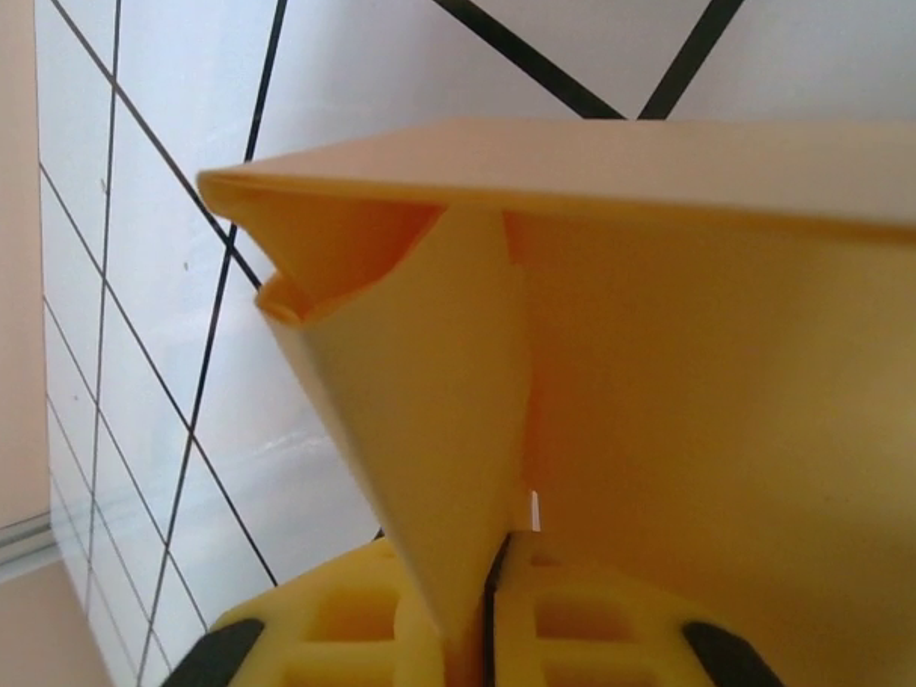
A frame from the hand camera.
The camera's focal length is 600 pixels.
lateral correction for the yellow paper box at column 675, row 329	right by 3 cm
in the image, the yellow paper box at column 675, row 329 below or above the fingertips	above
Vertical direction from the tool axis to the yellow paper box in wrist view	up
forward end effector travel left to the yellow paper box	1 cm
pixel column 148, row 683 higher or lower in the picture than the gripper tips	lower
